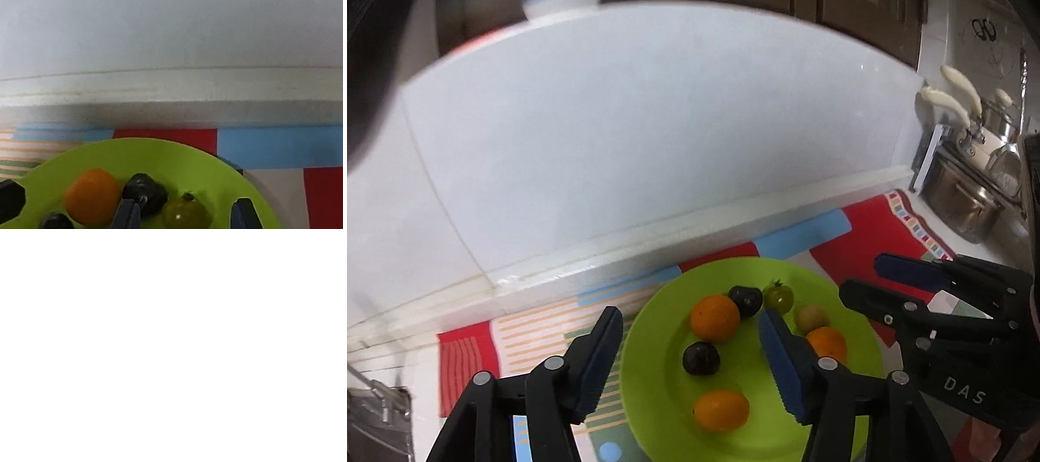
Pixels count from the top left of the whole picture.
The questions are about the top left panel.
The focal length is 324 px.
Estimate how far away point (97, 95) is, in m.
0.260
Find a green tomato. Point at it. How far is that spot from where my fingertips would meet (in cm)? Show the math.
Where the fingertips would meet: at (188, 210), depth ≈ 12.9 cm
Green tomato: at (187, 216), depth ≈ 19.4 cm
Forward = object depth − fingertip depth = 19.4 − 12.9 = 6.5 cm
Right of the fingertips ≈ 0.0 cm
Down from the fingertips ≈ 2.2 cm
Total distance = √(forward² + right² + down²) = √(6.5² + 0.0² + 2.2²) = 6.9 cm
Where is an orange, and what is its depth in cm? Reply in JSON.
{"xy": [92, 197], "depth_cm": 19.7}
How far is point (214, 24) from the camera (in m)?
0.215
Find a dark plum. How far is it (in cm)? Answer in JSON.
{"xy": [146, 194], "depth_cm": 20.4}
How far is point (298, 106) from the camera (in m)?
0.239
